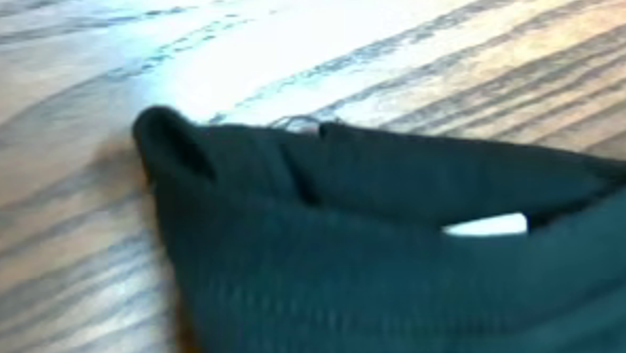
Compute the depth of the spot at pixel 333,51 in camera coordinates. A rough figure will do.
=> ~19 cm.
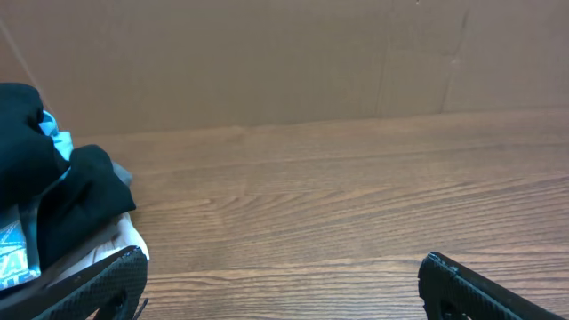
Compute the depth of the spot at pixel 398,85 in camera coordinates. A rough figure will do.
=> ~59 cm.
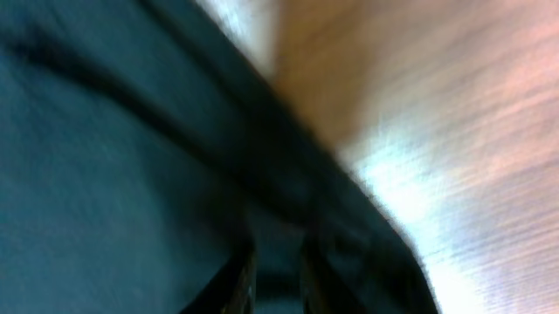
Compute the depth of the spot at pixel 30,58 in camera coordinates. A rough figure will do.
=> ~7 cm.
